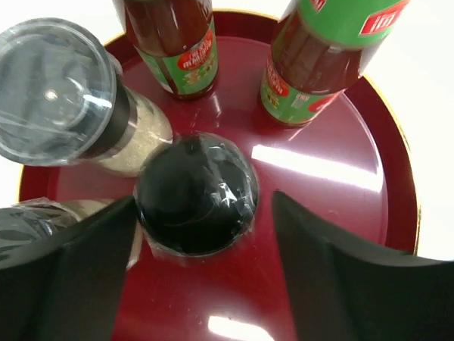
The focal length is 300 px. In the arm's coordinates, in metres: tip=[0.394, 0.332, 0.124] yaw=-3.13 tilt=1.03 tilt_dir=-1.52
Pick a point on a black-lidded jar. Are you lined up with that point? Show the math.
Black-lidded jar: pixel (195, 194)
Where the gripper would land if it went straight down: (204, 200)
Offset right in the picture ≈ -0.001 m
Offset up in the picture ≈ 0.002 m
Picture right, in the arm's axes = (cos(yaw), sin(yaw)) = (cos(-3.13), sin(-3.13)) = (-1.000, -0.012)
Picture up, in the arm's axes = (-sin(yaw), cos(yaw)) = (0.012, -1.000)
Move = offset right × picture right + offset up × picture up = -0.001 × (-1.000, -0.012) + 0.002 × (0.012, -1.000) = (0.001, -0.002) m
Goal = tip + move = (0.394, 0.332) + (0.001, -0.002) = (0.395, 0.330) m
Length of the move = √(0.001² + (-0.002)²) = 0.002 m
Lined up (within 0.02 m)? 0.002 < 0.02, so yes
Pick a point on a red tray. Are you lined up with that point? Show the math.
Red tray: pixel (349, 197)
Where the gripper would land if it went straight down: (204, 200)
Offset right in the picture ≈ 0.106 m
Offset up in the picture ≈ 0.003 m
Picture right, in the arm's axes = (cos(yaw), sin(yaw)) = (cos(-3.13), sin(-3.13)) = (-1.000, -0.012)
Picture up, in the arm's axes = (-sin(yaw), cos(yaw)) = (0.012, -1.000)
Move = offset right × picture right + offset up × picture up = 0.106 × (-1.000, -0.012) + 0.003 × (0.012, -1.000) = (-0.106, -0.004) m
Goal = tip + move = (0.394, 0.332) + (-0.106, -0.004) = (0.288, 0.328) m
Length of the move = √((-0.106)² + (-0.004)²) = 0.106 m
Lined up (within 0.02 m)? 0.106 ≥ 0.02, so no
